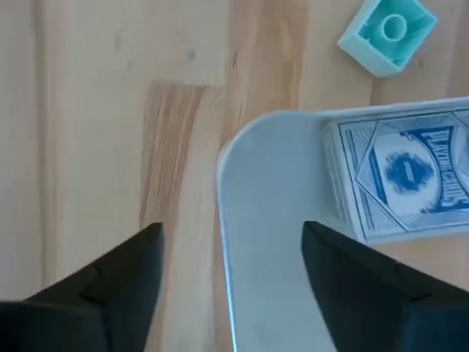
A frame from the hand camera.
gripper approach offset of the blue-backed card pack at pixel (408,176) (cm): 5.3
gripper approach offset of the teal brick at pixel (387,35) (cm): 8.1
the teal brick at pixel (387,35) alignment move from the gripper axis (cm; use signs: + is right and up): (+8.3, +7.0)
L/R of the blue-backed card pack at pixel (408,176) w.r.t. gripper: right
